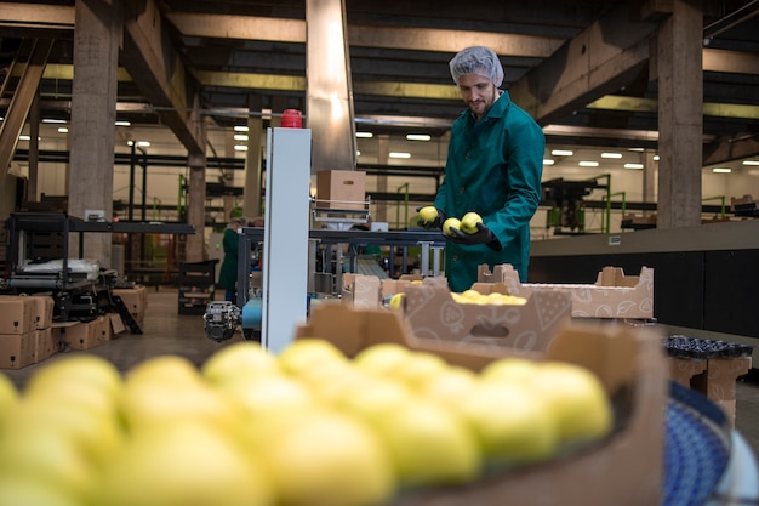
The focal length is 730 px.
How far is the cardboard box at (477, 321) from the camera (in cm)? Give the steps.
Edge pixels: (402, 311), (569, 319)
Physical span ~ 29.5 cm
Apparent span = sqrt((569 - 402)**2 + (319 - 311)**2) = 167 px
Depth = focal length * physical span / apparent span = 730 * 29.5 / 167 = 129.0 cm
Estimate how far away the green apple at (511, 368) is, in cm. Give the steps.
Edge pixels: (482, 369), (535, 372)
Physical span ~ 5.3 cm
Apparent span = sqrt((535 - 482)**2 + (372 - 369)**2) = 53 px
Depth = focal length * physical span / apparent span = 730 * 5.3 / 53 = 73.0 cm
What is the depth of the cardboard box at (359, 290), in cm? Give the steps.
Edge pixels: (341, 291), (381, 291)
Physical span ~ 10.6 cm
Apparent span = 381 - 341 = 40 px
Depth = focal length * physical span / apparent span = 730 * 10.6 / 40 = 193.4 cm
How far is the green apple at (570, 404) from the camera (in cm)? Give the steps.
Edge pixels: (551, 362), (598, 437)
Physical span ~ 7.9 cm
Apparent span = sqrt((598 - 551)**2 + (437 - 362)**2) = 89 px
Depth = focal length * physical span / apparent span = 730 * 7.9 / 89 = 64.8 cm
